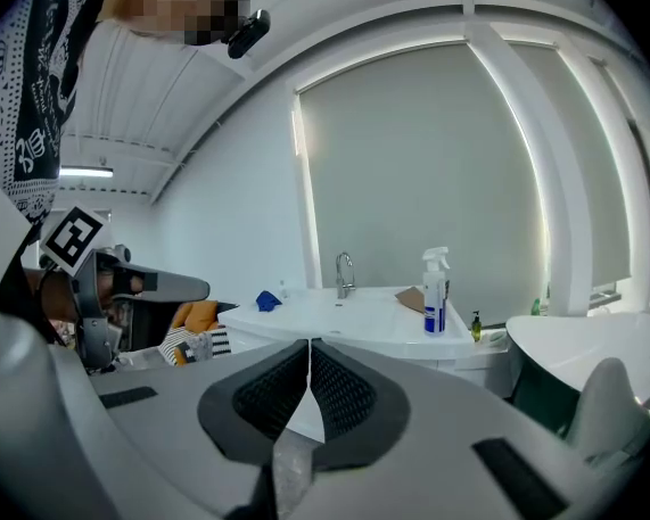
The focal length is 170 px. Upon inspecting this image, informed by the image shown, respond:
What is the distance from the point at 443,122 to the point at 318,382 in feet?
4.644

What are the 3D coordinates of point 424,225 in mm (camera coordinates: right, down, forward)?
(595, -201, 941)

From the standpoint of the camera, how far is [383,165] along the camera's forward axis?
39.35 inches

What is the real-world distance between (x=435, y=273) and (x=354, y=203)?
0.809 metres

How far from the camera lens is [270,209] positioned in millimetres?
1217

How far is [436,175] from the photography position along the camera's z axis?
2.870 feet

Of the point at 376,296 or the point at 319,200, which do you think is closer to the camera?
the point at 376,296

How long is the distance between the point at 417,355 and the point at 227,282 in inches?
66.40

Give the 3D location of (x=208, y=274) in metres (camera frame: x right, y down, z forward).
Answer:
(-1.340, 0.179, 1.710)

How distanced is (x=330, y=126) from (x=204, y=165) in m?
1.663

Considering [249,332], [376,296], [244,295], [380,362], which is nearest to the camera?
[380,362]

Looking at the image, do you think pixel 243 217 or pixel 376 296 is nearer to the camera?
pixel 376 296

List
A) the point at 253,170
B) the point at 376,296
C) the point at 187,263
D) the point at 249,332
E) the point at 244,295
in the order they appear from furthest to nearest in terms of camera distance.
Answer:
1. the point at 187,263
2. the point at 244,295
3. the point at 253,170
4. the point at 376,296
5. the point at 249,332

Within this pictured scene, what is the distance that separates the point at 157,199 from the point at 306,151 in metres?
3.938

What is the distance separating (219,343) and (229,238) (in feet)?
3.105

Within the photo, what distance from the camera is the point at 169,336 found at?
4.072 feet

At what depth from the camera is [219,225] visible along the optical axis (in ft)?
5.075

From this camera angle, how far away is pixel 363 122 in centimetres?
101.0

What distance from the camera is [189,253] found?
6.326 ft

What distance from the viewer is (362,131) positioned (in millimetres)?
1023

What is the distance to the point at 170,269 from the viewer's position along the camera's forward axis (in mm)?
2400

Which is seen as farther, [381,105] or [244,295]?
[244,295]

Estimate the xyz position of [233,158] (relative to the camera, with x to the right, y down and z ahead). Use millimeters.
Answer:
(-892, -1012, 1393)
